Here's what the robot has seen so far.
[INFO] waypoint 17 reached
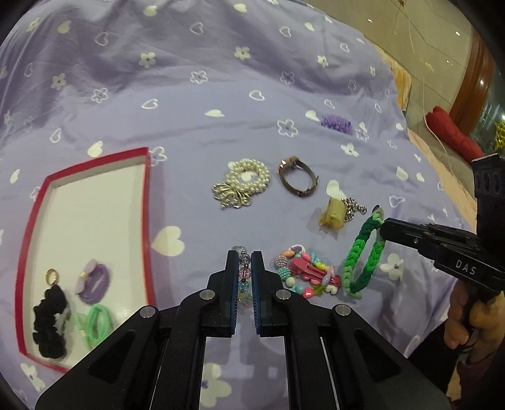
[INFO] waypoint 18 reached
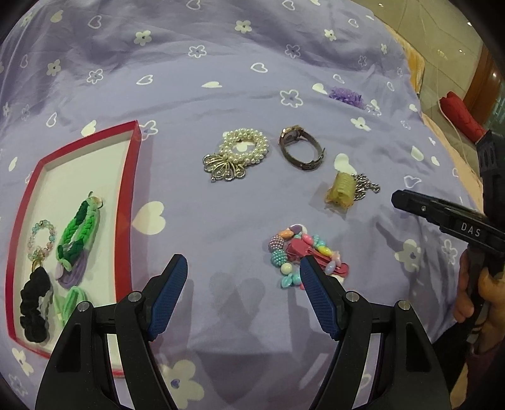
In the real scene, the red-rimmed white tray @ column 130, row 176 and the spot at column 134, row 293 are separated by 156 mm, point to point.
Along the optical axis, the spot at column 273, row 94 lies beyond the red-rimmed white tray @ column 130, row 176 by 103 mm.
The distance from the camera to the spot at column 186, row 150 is 225 mm.
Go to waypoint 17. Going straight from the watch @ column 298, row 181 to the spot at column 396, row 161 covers 312 mm.
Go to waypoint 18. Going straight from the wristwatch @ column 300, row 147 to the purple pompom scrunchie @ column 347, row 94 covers 217 mm.
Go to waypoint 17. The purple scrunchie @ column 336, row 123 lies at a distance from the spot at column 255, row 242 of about 340 mm.
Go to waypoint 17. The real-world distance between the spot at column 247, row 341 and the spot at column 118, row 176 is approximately 271 mm.
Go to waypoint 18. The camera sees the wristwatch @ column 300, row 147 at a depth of 241 mm.
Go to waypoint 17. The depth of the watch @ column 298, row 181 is 277 mm.
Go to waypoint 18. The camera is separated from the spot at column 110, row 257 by 149 mm.
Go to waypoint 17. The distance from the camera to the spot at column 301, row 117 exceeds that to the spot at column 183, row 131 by 105 mm.
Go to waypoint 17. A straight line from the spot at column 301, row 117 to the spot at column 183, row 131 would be 276 mm long.
